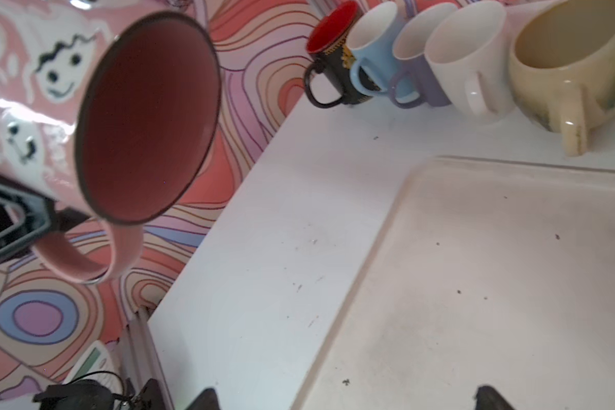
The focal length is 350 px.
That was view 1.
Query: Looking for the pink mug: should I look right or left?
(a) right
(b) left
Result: b
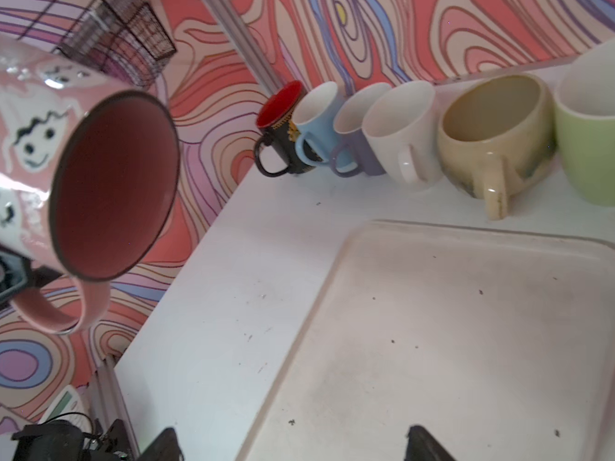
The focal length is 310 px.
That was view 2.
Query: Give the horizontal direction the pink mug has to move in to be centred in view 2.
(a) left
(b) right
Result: b
